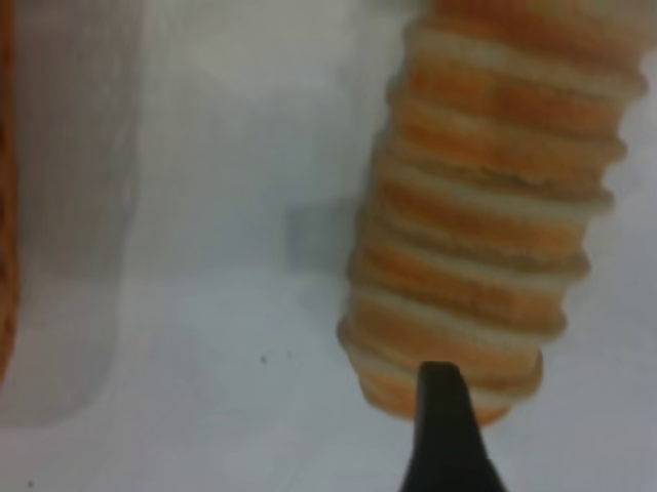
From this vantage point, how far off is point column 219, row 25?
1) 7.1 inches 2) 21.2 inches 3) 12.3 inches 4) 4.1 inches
1) 7.1 inches
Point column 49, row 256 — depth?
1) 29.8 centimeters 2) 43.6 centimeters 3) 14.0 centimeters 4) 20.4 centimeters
4) 20.4 centimeters
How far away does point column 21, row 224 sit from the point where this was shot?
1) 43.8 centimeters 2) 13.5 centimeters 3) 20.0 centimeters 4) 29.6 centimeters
3) 20.0 centimeters
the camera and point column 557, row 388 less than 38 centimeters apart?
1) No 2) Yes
2) Yes
